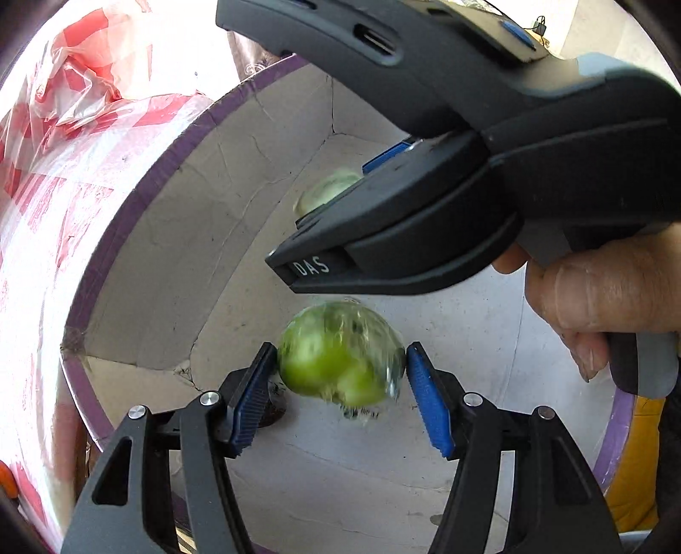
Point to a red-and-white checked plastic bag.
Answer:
(64, 149)

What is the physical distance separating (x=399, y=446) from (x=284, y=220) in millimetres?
196

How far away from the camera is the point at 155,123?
0.119 metres

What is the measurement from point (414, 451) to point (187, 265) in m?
0.193

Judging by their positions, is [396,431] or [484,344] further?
[484,344]

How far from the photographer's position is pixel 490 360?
0.561 feet

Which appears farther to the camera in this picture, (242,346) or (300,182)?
(300,182)

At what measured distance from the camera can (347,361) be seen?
0.091 metres

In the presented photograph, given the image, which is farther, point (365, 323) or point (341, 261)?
point (365, 323)

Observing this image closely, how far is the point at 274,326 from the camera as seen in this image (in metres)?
0.181

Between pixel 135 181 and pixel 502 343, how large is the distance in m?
0.267

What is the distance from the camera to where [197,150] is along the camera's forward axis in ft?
0.392

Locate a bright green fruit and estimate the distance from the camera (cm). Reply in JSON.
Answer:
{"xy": [336, 354], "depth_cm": 9.1}

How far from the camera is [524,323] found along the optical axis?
0.181 metres

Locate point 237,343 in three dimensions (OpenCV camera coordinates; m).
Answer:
(-0.076, 0.044, 0.176)

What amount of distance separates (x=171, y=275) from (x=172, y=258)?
1.0 centimetres

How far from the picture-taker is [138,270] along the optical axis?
10.6 cm

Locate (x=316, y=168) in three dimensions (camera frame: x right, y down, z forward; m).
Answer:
(-0.024, -0.112, 0.239)

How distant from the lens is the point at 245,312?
0.608 feet
